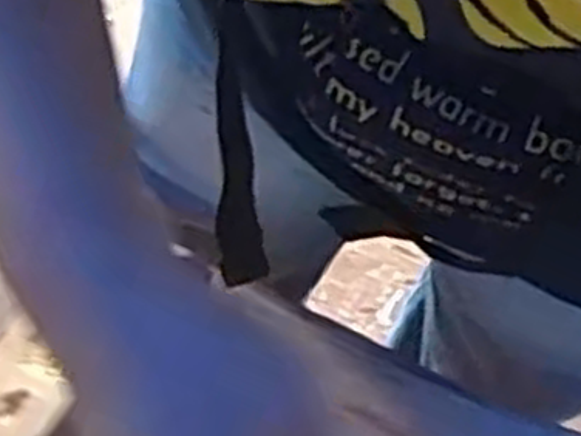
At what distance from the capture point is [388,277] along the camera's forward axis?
1.331 meters

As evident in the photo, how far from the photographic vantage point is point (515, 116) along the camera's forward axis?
0.352 metres

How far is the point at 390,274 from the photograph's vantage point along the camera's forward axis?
4.374ft

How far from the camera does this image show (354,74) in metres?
0.368

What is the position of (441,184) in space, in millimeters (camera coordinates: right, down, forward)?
(53, -11, 401)

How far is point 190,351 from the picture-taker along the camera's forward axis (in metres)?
0.279

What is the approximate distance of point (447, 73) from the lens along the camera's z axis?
353mm

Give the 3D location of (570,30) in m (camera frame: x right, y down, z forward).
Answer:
(0.055, -0.037, 0.228)

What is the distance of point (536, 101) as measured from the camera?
347 mm

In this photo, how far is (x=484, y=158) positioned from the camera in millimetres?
363

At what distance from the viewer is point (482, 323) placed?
62.3cm
